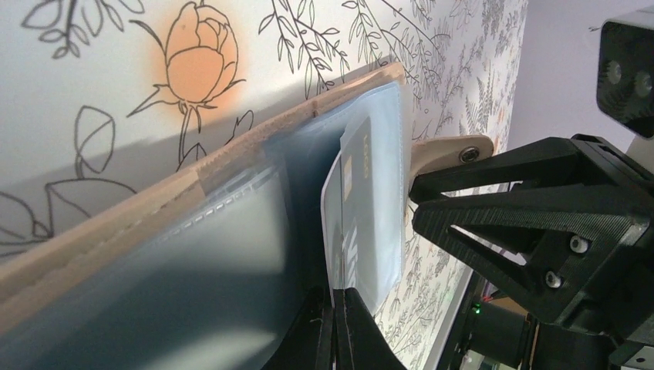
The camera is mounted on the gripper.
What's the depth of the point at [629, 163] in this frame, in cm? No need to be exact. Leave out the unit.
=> 15
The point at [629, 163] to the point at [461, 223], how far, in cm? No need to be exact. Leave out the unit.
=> 8
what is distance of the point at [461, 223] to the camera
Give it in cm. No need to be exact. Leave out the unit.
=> 15
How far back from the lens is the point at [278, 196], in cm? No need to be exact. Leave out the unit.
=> 8
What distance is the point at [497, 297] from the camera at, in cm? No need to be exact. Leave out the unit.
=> 44
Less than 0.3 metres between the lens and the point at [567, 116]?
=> no
